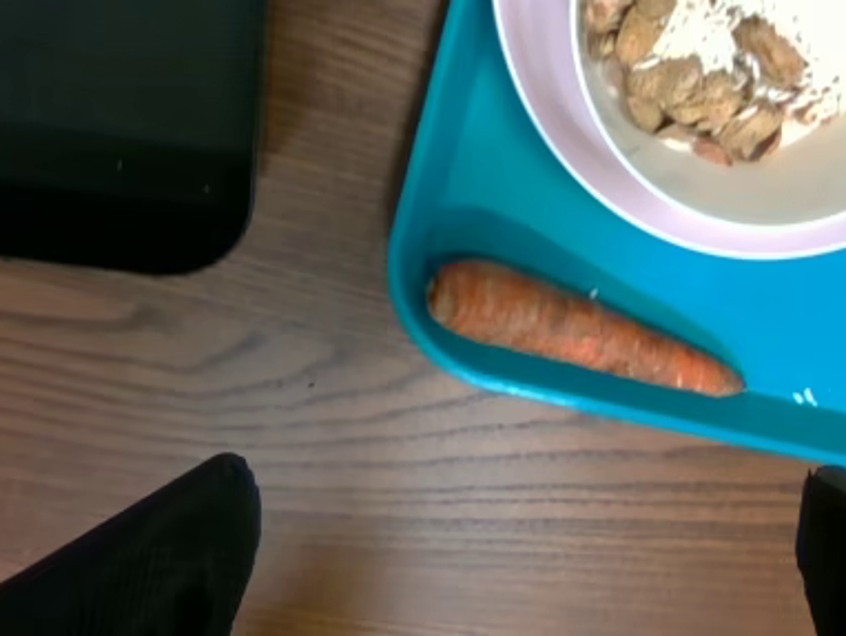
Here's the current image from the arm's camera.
the carrot at x=497, y=306 width (real) ... 22 millimetres.
